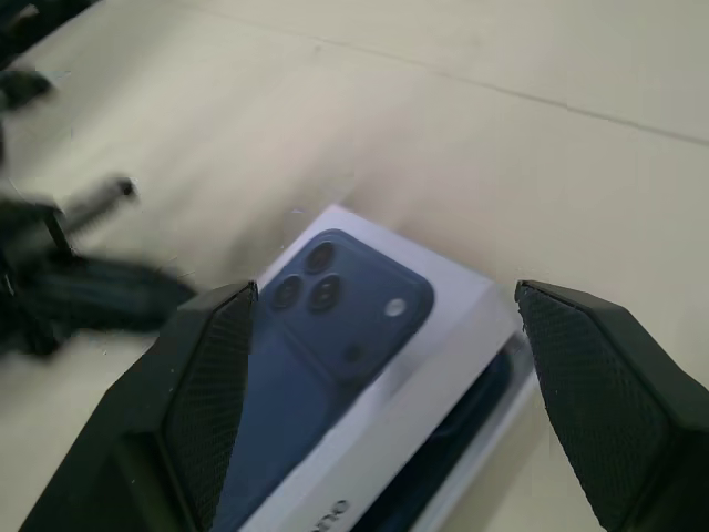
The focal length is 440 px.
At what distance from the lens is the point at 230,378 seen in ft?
0.264

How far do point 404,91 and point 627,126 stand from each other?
0.419 ft

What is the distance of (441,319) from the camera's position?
5.23 inches

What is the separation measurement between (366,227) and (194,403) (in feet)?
0.385

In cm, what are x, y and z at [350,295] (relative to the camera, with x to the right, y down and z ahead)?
(0.1, 1.0, 15.5)

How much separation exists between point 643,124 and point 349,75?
0.187 m

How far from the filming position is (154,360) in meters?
0.066

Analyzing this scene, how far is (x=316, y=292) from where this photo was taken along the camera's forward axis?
164mm

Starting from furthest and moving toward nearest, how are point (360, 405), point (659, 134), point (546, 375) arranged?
point (659, 134) > point (360, 405) > point (546, 375)

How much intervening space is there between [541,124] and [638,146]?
0.148 ft

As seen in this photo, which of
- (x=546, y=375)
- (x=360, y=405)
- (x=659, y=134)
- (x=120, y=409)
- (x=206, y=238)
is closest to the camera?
(x=120, y=409)

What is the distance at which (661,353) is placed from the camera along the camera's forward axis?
0.067m

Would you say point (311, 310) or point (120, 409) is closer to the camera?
point (120, 409)

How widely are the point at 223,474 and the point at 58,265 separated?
0.446 ft

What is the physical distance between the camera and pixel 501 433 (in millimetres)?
137

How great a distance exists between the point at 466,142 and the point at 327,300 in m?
0.125

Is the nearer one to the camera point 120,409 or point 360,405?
point 120,409

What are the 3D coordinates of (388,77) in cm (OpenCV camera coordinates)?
(2.6, -12.5, 28.9)

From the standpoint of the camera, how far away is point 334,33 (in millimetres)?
353

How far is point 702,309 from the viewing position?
0.472 ft

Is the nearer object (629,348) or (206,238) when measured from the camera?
(629,348)

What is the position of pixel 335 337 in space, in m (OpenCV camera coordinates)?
(-0.005, 0.024, 0.147)

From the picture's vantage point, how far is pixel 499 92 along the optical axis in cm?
24.1
